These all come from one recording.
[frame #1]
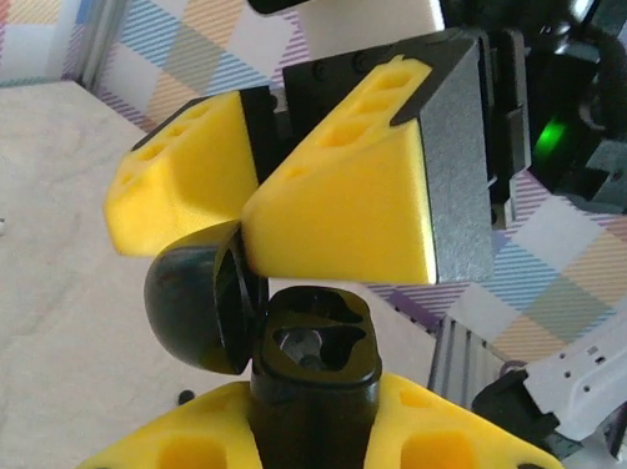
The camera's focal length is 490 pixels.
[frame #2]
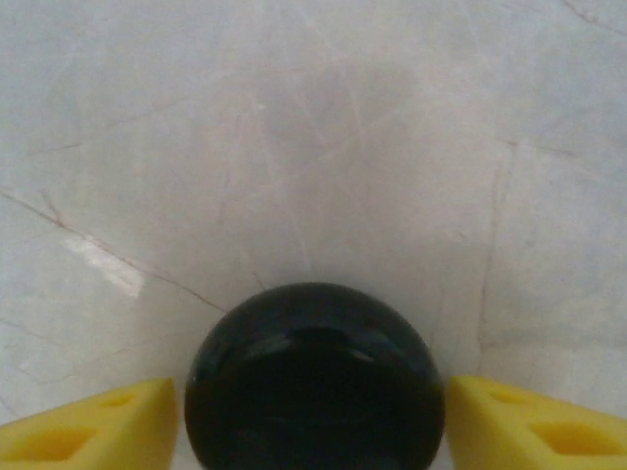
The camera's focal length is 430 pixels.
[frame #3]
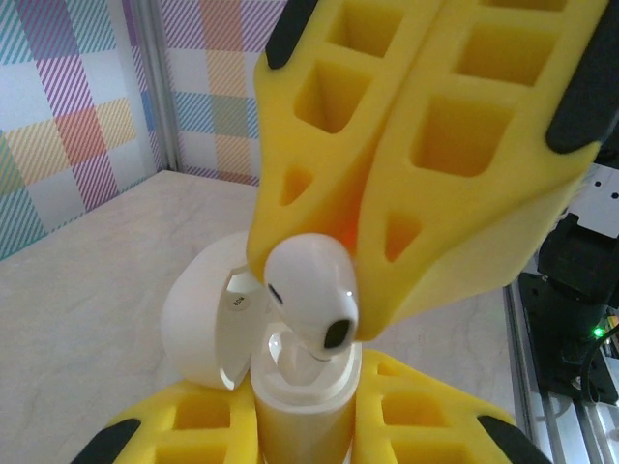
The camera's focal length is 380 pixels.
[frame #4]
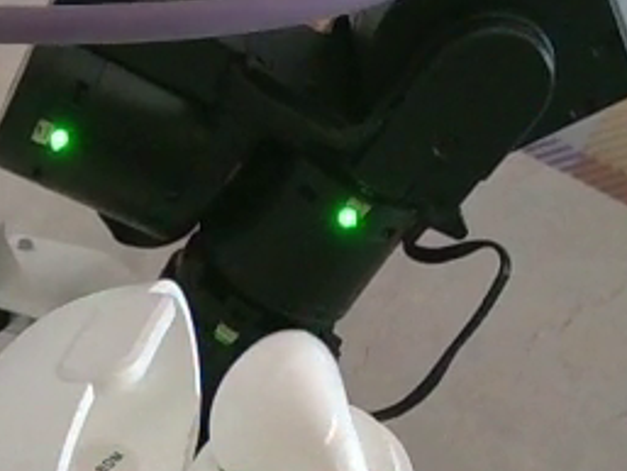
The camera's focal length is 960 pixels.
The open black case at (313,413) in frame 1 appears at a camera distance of 7 centimetres.
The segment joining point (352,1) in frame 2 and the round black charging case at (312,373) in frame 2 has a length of 7 centimetres.
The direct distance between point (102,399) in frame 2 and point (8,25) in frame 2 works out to 7 centimetres.
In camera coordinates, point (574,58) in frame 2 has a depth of 8 centimetres.
